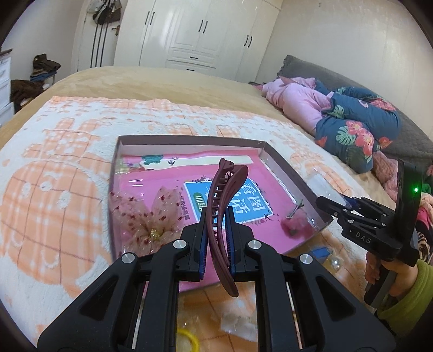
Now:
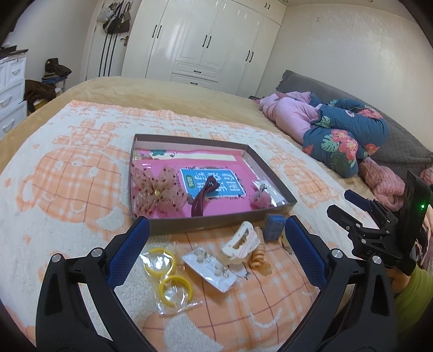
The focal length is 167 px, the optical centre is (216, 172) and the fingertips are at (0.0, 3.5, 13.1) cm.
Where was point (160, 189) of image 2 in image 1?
[158, 230]
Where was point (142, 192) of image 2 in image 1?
[130, 241]
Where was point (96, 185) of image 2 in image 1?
[69, 221]
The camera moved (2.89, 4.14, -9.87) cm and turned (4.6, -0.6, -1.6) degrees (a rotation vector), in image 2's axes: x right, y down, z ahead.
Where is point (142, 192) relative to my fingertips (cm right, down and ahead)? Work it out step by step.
Match in image 1: (130, 241)
Lens distortion: too large to triangulate
Estimated depth: about 22.0 cm
Right of the camera: about -10.6 cm
Down from the camera: about 2.9 cm
Offset = (right, down, depth) - fingertips = (-10.6, 2.9, 22.0) - (0.0, 3.5, 13.1) = (-10.6, -0.6, 8.9) cm
Is that point where the fingertips would close? no
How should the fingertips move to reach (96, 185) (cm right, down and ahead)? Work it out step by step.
Match in image 1: (69, 221)
Lens distortion: too large to triangulate
Estimated depth: about 22.7 cm
Right of the camera: about -20.1 cm
Down from the camera: about 2.2 cm
Offset = (right, down, depth) - fingertips = (-20.1, 2.2, 22.7) - (0.0, 3.5, 13.1) = (-20.1, -1.3, 9.6) cm
Is that point where the fingertips would close? no
